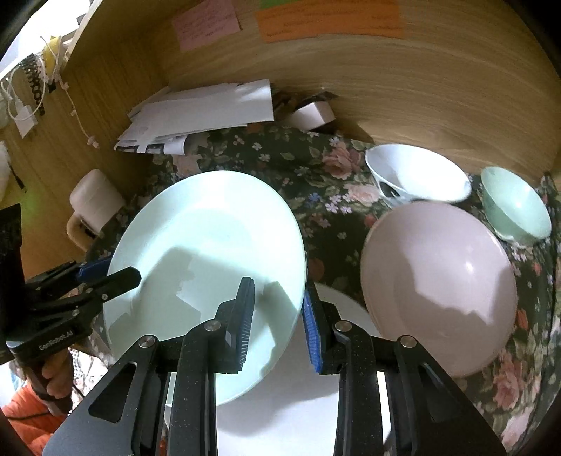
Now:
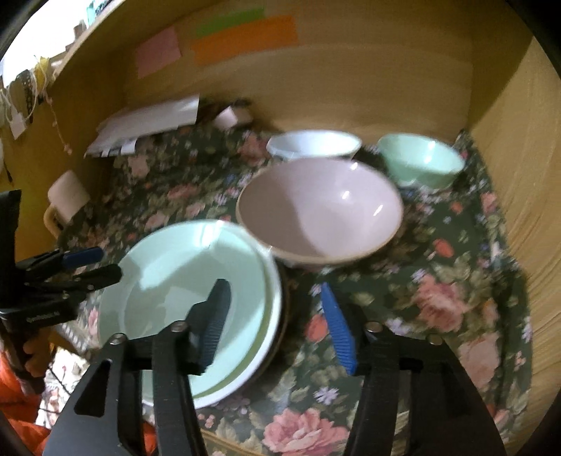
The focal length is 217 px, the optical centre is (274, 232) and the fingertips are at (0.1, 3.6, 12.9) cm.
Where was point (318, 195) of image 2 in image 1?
[431, 249]
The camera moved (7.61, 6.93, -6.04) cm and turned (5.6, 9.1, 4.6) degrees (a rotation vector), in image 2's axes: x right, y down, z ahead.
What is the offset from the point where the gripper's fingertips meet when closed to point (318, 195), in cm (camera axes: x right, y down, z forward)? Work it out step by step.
Match in image 1: (431, 249)
Lens distortion: too large to triangulate
Estimated depth ≈ 25.6 cm
Right of the camera ≈ 5.3 cm
Down from the camera ≈ -4.5 cm
Offset = (right, down, depth) − fingertips = (5.3, -4.5, 25.6) − (0.1, 3.6, 12.9) = (5.2, -8.1, 12.7) cm
Between the fingers? no
